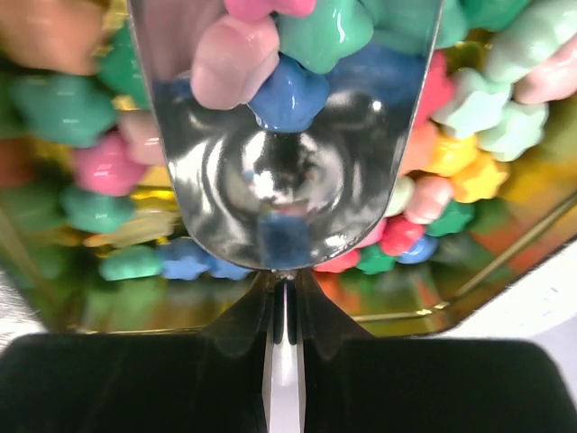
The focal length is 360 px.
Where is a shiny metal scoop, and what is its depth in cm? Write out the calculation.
Position in the image: (271, 200)
Opposite edges: (152, 107), (388, 200)
Size in the image = sqrt((388 - 152)**2 + (200 - 107)**2) = 254 px
Real size ~ 7.1 cm
Distance from the camera = focal length * real size / size in the image = 360 * 7.1 / 254 = 10.1 cm
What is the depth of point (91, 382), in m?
0.031
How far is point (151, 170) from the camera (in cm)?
13.0
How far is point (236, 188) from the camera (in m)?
0.107
